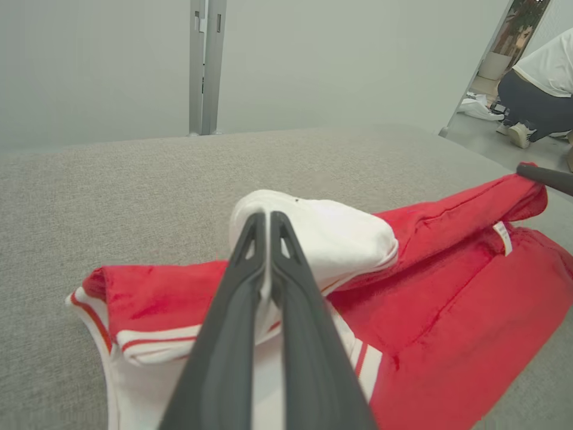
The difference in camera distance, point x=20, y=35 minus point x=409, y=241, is 0.192 m.
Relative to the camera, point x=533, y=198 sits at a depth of 0.319 m.
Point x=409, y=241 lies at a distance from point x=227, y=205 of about 0.159 m.
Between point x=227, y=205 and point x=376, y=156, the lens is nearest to point x=227, y=205.
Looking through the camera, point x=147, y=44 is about 0.538 m away.
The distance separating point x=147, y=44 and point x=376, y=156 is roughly 0.492 m.
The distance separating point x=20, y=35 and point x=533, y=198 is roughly 0.769 m.
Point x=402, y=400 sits 0.173 m from the camera.
